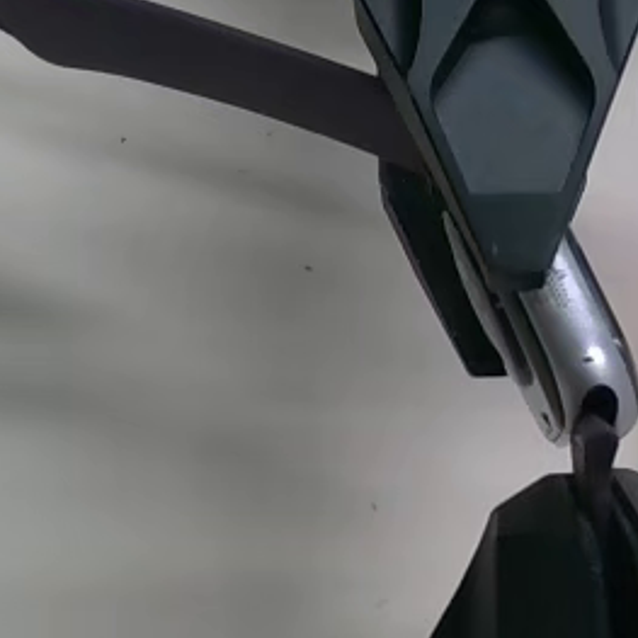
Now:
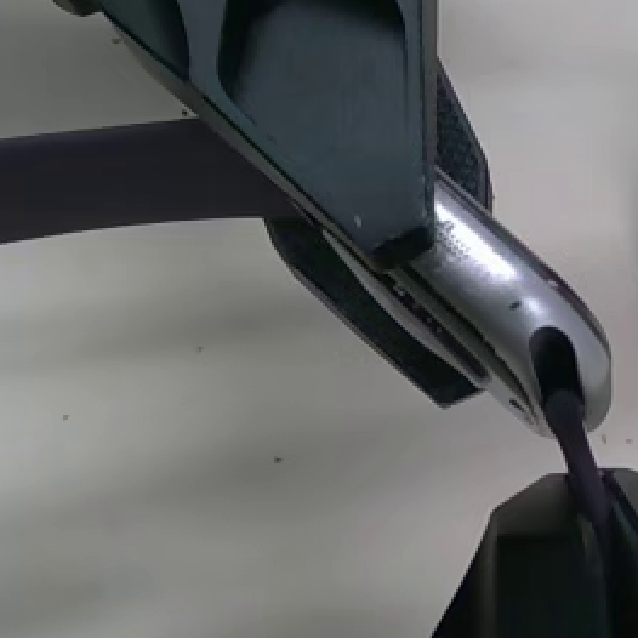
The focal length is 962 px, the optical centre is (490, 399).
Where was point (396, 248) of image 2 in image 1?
moved
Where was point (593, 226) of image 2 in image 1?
out of view
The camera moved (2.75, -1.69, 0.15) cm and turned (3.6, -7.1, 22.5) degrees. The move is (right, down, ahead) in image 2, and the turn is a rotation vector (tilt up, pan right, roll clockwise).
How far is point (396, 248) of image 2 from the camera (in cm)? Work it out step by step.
Match in image 1: it moved, so can't triangulate
Estimated depth ≈ 8.0 cm
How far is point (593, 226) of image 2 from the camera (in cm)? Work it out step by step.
Match in image 1: out of view, so can't triangulate
Estimated depth ≈ 27.4 cm
